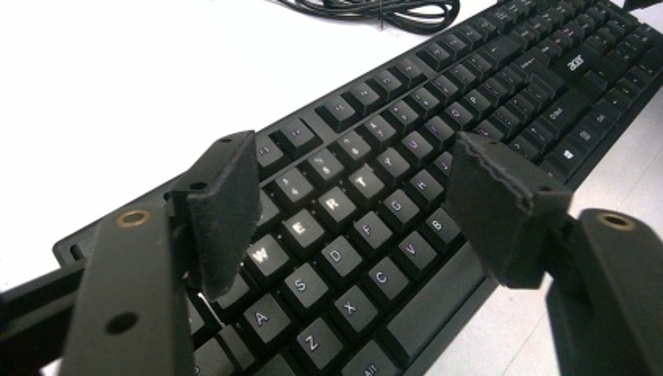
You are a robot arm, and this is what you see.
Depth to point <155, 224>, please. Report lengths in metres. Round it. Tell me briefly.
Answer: The estimated depth of point <155, 224> from the camera is 0.07 m.
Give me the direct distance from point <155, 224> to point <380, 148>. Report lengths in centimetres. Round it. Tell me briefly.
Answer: distance from point <155, 224> to point <380, 148> is roughly 12 cm
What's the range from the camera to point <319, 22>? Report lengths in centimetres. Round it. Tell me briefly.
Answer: Seen from the camera, point <319, 22> lies at a depth of 25 cm.
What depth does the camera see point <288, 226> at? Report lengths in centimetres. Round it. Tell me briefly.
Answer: Relative to the camera, point <288, 226> sits at a depth of 14 cm.
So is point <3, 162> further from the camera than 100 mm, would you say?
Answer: yep
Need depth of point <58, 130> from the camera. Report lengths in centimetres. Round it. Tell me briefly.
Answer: Relative to the camera, point <58, 130> sits at a depth of 17 cm.
